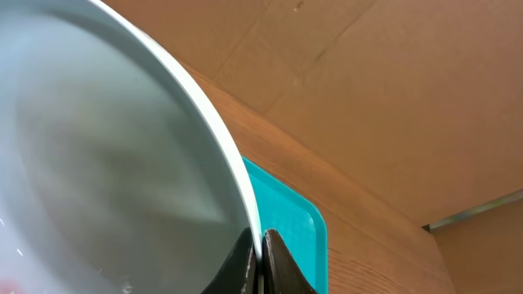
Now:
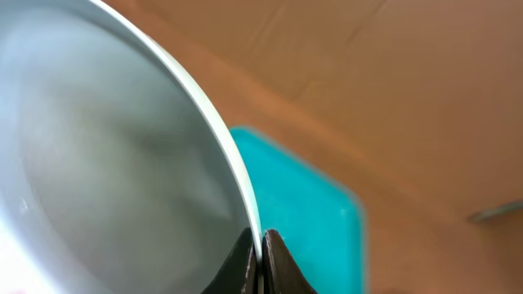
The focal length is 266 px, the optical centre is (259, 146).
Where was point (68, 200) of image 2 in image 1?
[42, 201]
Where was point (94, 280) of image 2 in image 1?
[62, 281]
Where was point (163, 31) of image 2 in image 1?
hidden
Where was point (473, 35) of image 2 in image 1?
[415, 68]
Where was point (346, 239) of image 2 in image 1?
[308, 250]
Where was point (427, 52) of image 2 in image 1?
[379, 80]
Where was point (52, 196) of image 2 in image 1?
[25, 197]
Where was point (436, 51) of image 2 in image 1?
[386, 79]
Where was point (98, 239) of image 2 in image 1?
[71, 239]
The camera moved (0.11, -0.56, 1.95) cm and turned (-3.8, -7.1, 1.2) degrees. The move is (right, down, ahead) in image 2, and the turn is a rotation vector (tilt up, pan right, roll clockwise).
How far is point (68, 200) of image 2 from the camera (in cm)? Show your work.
In image 1: (42, 201)
Lens distortion: small
With the camera's turn undone = (42, 201) rotated by (3.8, 7.1, -1.2) degrees = (95, 183)
Parallax in x = 95 − 68 = 27 px
Pixels from centre = 95 − 259 = -164 px
Depth = (focal length × move right − pixels from centre × move ahead) ÷ parallax = (266 × 0.11 − (-164) × 1.95) ÷ 27 = (29.26 − (-319.8)) ÷ 27 = 349.06 ÷ 27 = 12.9 cm
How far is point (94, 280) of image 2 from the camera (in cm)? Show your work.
In image 1: (62, 281)
Lens distortion: small
With the camera's turn undone = (62, 281) rotated by (3.8, 7.1, -1.2) degrees = (116, 254)
Parallax in y = 254 − 280 = -26 px
Pixels from centre = 254 − 146 = 108 px
Depth = (focal length × move down − pixels from centre × move ahead) ÷ parallax = (266 × (-0.56) − 108 × 1.95) ÷ (-26) = (-148.96 − 210.6) ÷ (-26) = -359.56 ÷ (-26) = 13.8 cm
